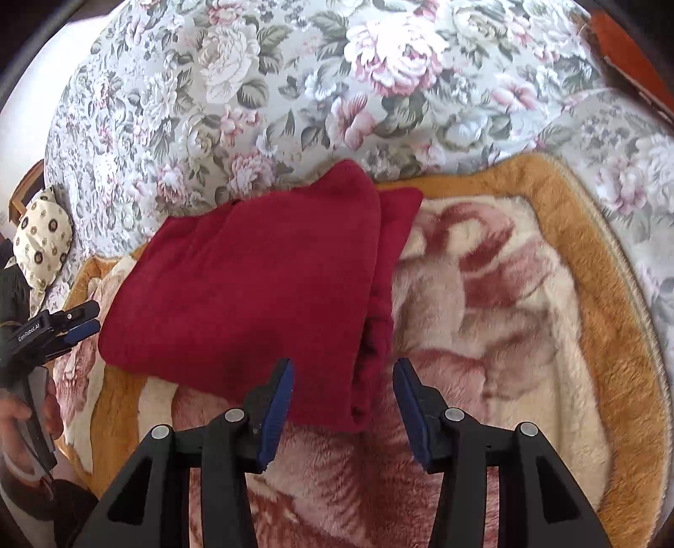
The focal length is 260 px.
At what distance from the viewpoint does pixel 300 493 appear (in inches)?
4.96

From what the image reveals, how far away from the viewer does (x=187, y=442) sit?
0.211 feet

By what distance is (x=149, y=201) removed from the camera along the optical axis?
1.178 ft

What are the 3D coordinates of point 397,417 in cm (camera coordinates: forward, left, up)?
(13.9, -3.4, -7.0)

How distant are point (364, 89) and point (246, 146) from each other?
0.167 meters

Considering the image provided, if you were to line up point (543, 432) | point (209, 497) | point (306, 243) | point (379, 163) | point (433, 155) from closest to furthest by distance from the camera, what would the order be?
point (209, 497)
point (543, 432)
point (306, 243)
point (433, 155)
point (379, 163)

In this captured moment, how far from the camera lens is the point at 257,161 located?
298 millimetres

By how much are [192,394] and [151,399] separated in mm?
67

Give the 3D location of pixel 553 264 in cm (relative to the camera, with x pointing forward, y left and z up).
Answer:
(15.0, -16.7, 2.7)

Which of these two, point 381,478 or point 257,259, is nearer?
point 381,478

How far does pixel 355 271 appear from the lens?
16.9cm

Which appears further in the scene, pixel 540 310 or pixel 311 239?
pixel 311 239

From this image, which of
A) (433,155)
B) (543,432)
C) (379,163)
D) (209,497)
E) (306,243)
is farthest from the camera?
(379,163)

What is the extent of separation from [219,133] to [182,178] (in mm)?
101

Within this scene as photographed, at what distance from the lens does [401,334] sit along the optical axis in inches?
6.69

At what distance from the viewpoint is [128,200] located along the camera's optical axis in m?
0.364

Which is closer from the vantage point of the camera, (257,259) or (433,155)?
(257,259)

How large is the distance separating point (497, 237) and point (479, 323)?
80 millimetres

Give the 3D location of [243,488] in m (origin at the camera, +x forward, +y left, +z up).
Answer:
(0.050, 0.024, -0.048)

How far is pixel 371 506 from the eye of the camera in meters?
0.111

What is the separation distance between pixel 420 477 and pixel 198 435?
0.113 m

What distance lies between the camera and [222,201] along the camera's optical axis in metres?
0.348

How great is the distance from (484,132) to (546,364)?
9.91 inches
